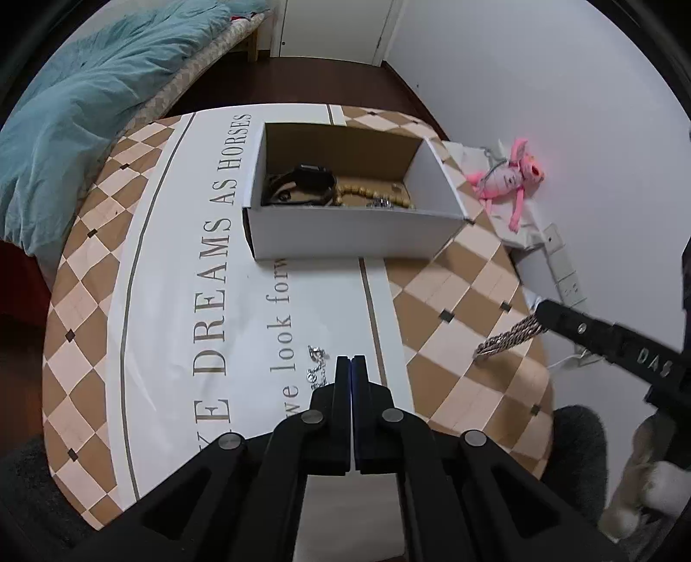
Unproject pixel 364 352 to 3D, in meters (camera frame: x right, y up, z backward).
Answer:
(0.014, -0.047, -0.210)

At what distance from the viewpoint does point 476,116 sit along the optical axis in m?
0.85

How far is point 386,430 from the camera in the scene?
0.07 metres

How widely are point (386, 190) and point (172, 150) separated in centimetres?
29.2

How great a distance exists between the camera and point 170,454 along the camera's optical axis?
0.14 m

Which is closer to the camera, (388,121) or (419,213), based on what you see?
(419,213)

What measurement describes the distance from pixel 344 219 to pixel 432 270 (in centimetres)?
11.8

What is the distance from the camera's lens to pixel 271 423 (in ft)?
0.57

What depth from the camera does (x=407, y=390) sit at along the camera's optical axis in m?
0.20

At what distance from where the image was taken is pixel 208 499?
0.04m

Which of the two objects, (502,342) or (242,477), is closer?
(242,477)

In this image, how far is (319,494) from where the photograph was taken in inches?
6.15

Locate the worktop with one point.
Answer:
[182,277]

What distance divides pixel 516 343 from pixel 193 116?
0.50 metres

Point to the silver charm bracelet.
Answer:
(318, 368)

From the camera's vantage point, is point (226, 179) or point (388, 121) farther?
point (388, 121)

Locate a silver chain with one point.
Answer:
[510,340]

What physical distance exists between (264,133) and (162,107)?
1.444 feet

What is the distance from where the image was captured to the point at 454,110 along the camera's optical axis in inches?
38.87

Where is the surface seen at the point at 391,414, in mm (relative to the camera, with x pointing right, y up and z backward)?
(14, -38, -77)
